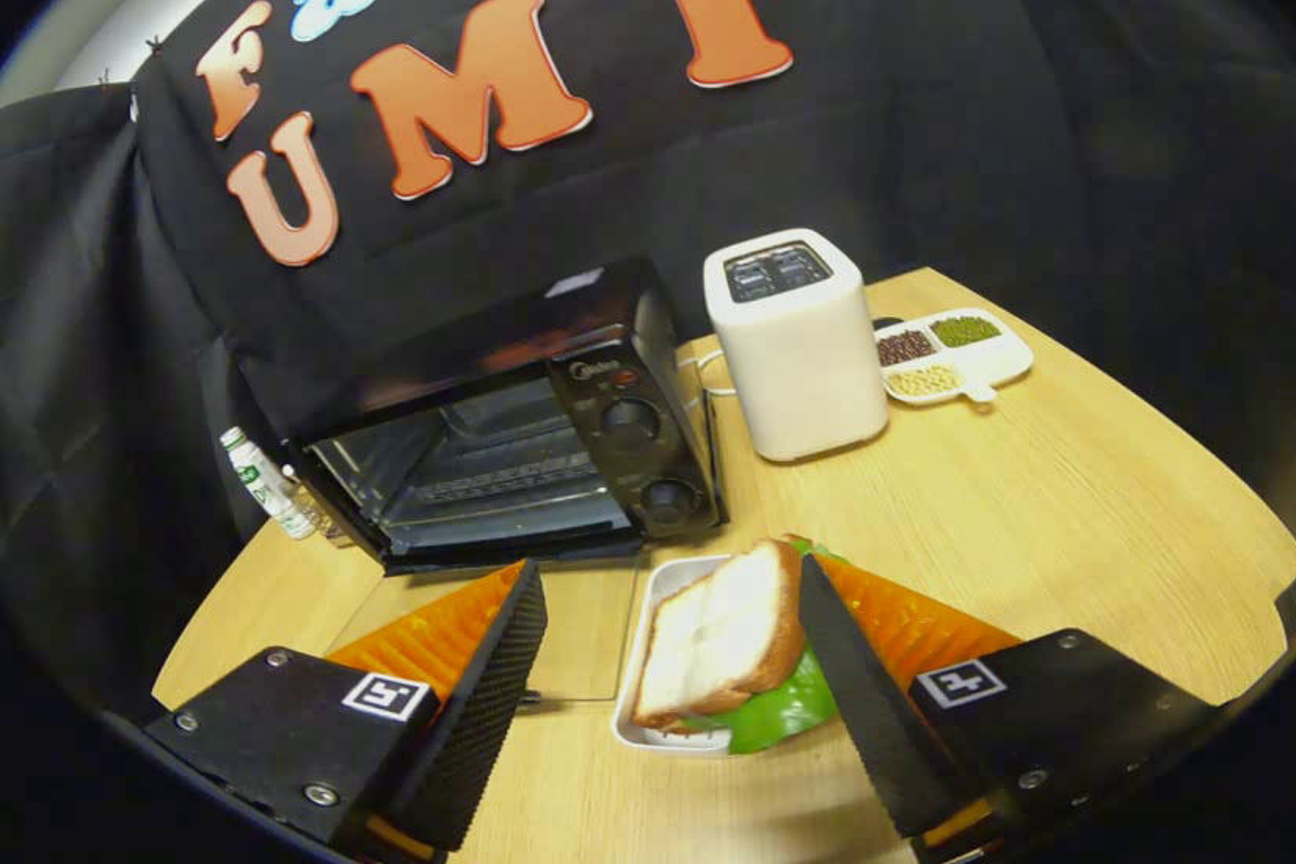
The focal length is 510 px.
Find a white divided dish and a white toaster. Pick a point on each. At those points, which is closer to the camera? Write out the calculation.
White divided dish: at (954, 356), depth ≈ 40.4 cm
White toaster: at (794, 344), depth ≈ 34.0 cm
Compare the depths: 34.0 < 40.4
Answer: white toaster
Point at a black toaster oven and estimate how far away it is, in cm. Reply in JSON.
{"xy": [512, 432], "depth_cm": 50.5}
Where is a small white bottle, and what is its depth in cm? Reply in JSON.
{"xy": [262, 482], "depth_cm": 46.8}
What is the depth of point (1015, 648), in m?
0.065
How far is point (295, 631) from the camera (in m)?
0.341
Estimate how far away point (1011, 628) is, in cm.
20.0
